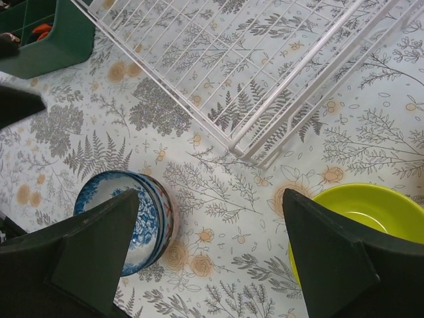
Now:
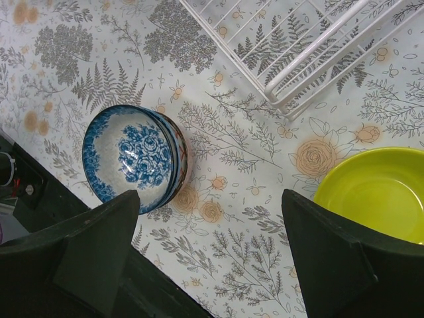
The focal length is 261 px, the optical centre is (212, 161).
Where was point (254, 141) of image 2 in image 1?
[234, 192]
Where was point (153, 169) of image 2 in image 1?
[142, 228]
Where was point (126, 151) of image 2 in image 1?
hidden
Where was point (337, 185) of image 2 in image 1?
hidden
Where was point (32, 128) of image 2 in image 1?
[24, 201]
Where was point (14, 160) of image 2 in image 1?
[4, 235]
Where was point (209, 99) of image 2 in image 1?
[190, 158]
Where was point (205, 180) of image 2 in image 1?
[193, 234]
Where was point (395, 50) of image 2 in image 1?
[341, 102]
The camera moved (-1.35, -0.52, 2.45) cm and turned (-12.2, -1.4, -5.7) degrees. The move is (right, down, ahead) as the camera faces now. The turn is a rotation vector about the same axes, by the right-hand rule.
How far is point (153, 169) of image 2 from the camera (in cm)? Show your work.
Same point in image 1: (142, 228)
Lens distortion: small
Corrected for the turn = (142, 228) rotated by (12.2, 1.4, 5.7) degrees = (147, 164)
Parallax in x = 147 - 153 = -6 px, too small to triangulate
Estimated depth ≈ 31.8 cm
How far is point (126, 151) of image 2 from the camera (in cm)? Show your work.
Same point in image 1: hidden, so can't triangulate
Estimated depth ≈ 32.4 cm
